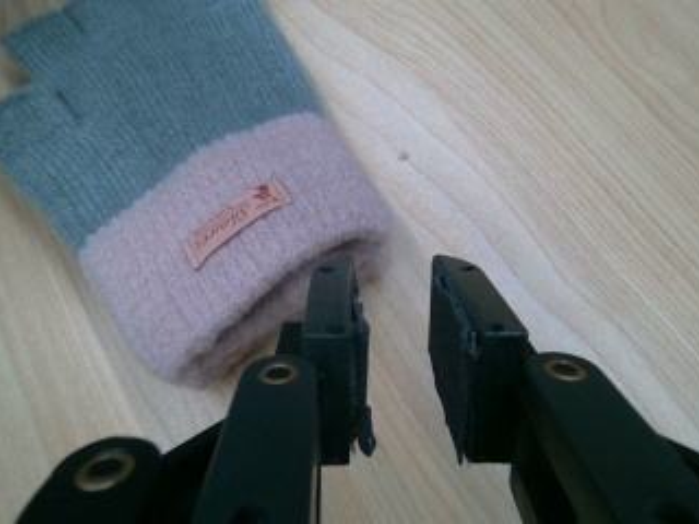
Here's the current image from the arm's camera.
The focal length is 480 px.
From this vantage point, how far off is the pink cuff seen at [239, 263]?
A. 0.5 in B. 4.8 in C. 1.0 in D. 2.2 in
B.
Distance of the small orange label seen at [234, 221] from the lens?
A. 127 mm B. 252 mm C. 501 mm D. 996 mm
A.
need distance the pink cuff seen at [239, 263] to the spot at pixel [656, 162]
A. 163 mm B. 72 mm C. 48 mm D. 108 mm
A.
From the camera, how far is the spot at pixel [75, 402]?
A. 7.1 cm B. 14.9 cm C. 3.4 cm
B.
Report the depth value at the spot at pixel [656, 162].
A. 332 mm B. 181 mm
B.
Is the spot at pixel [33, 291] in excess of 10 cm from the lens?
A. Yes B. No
A.
